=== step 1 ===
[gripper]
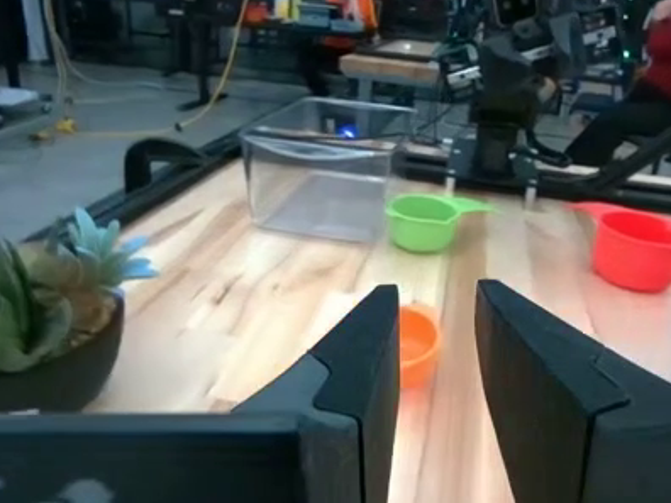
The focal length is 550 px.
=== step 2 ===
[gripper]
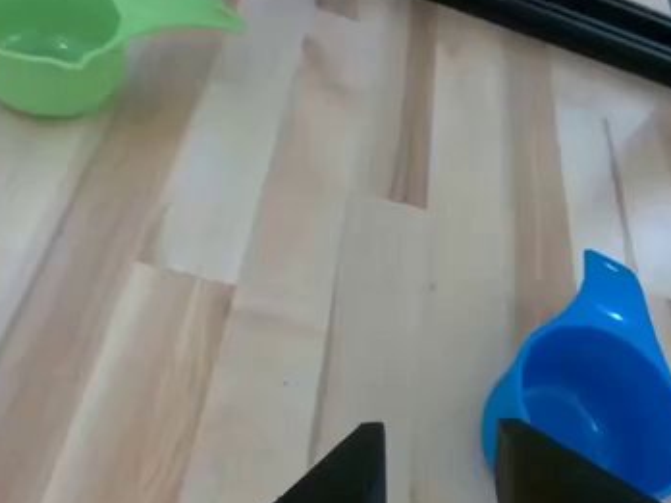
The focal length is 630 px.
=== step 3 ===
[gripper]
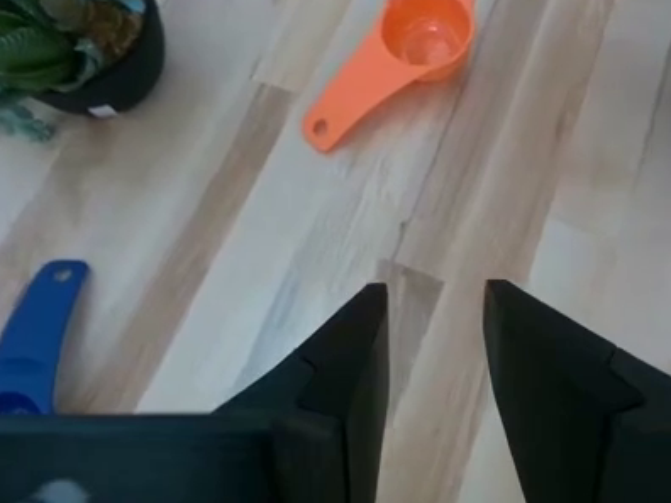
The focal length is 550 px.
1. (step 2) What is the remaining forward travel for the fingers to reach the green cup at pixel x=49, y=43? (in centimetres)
Approx. 24.0 centimetres.
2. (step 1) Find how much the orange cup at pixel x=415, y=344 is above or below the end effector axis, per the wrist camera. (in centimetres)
Down by 16.5 centimetres.
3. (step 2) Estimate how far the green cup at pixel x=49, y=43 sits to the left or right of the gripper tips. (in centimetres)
Left by 17.5 centimetres.
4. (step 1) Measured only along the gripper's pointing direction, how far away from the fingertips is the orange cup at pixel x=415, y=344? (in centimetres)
Approx. 23.5 centimetres.
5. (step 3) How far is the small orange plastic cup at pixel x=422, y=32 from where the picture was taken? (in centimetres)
Approx. 37.0 centimetres.
